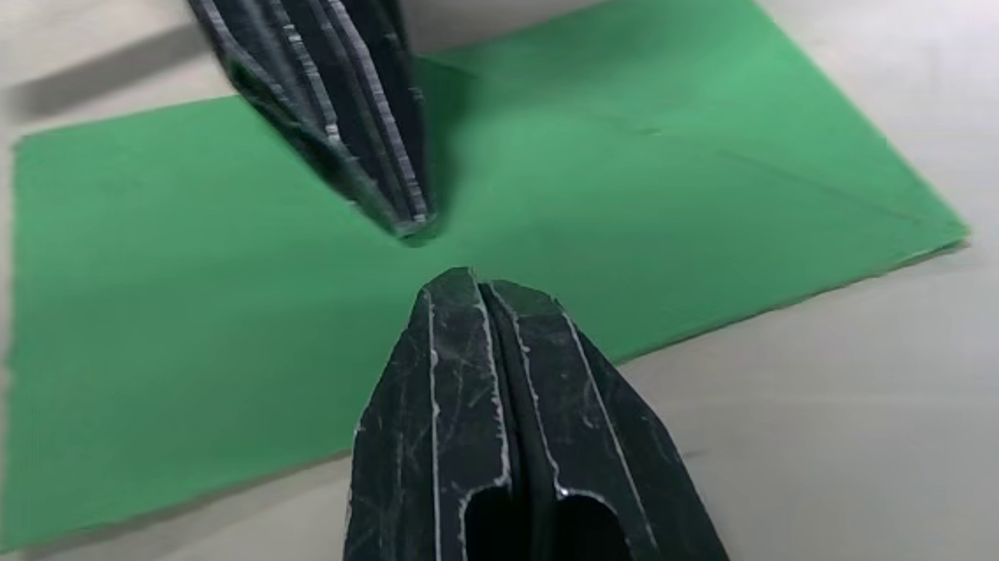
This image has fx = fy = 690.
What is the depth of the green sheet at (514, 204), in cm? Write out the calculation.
True span: about 15.1 cm
Edges: (12, 345), (854, 110)
Span in pixels = sqrt((854 - 12)^2 + (345 - 110)^2) = 874 px
Distance = focal length * true span / span in pixels = 690 * 15.1 / 874 = 11.9 cm
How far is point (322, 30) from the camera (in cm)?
11.2
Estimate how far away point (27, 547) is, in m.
0.090
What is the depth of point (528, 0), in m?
0.150
